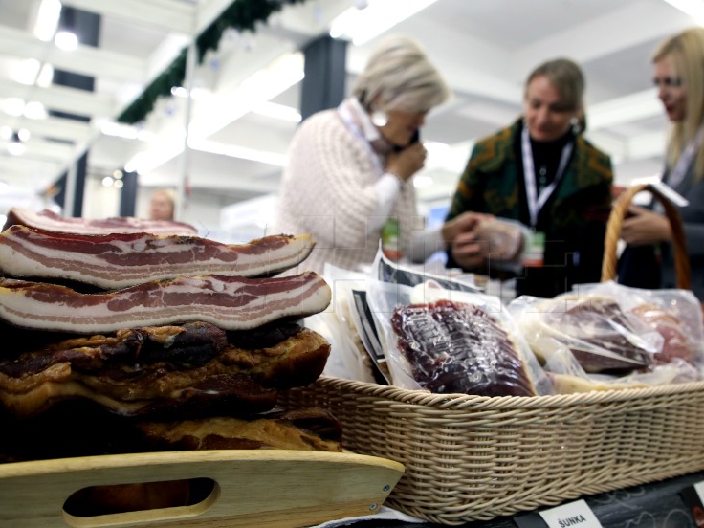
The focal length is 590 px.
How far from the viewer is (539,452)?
2.43 feet

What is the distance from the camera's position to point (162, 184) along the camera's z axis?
45.0 ft

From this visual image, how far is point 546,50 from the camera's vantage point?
6260 mm

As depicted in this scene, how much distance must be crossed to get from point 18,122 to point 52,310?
596 cm

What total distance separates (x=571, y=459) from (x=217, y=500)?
49 centimetres

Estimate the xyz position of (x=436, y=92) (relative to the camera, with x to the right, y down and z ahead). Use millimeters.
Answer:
(272, -551, 1887)

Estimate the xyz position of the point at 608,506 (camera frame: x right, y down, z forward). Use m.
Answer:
(0.37, 0.35, 0.83)

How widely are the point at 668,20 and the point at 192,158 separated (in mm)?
8889

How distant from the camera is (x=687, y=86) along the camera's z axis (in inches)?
79.2

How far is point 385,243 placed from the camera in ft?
5.95

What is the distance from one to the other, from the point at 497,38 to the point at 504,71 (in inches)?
16.4

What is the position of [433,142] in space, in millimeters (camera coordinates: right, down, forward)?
(1320, -1967, 9480)

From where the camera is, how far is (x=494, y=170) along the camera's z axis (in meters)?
2.18

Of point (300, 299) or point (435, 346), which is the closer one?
point (300, 299)

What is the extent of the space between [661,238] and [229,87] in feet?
12.2

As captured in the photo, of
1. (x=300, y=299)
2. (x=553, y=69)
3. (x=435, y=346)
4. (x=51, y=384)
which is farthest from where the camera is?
(x=553, y=69)

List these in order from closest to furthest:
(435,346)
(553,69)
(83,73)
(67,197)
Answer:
(435,346) < (553,69) < (83,73) < (67,197)

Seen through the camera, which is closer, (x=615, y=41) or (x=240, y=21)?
(x=240, y=21)

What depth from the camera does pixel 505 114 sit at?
8231 mm

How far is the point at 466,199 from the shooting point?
2.26m

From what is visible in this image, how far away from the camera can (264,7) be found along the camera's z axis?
3031 millimetres

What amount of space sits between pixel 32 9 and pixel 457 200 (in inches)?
233

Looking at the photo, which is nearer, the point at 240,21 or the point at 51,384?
the point at 51,384
